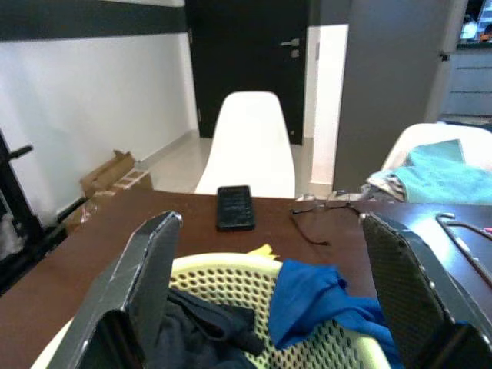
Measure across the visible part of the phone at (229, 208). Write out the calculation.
Actual size ≈ 7.4 cm
Edge pixels: (217, 208), (253, 208)
Size in the image = 253 − 217 = 36 px
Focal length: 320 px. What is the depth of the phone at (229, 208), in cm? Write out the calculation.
Depth = focal length × actual size ÷ size in the image = 320 × 7.4 ÷ 36 = 65.8 cm
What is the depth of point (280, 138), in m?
1.47
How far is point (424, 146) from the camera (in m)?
1.01
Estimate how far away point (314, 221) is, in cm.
60.1
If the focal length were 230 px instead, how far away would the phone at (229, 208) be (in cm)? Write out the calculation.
Depth = focal length × actual size ÷ size in the image = 230 × 7.4 ÷ 36 = 47.3 cm
